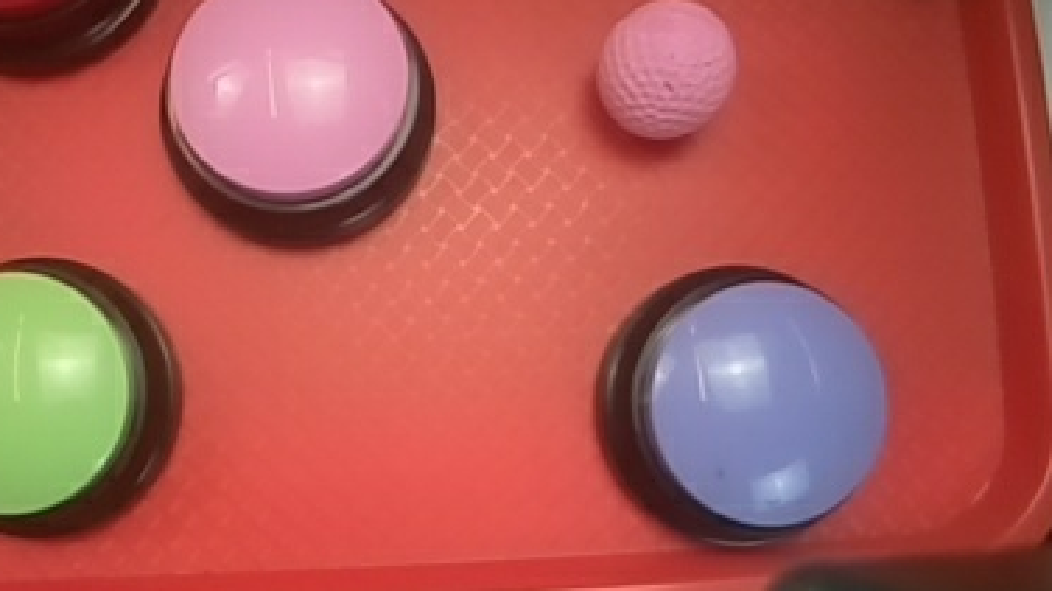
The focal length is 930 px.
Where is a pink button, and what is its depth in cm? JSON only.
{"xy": [289, 88], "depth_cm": 28.5}
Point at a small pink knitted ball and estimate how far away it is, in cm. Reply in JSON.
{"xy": [667, 71], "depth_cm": 29.8}
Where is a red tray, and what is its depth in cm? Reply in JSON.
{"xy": [451, 513], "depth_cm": 31.0}
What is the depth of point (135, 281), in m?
0.316
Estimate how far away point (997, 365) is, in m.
0.317
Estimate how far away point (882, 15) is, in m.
0.326
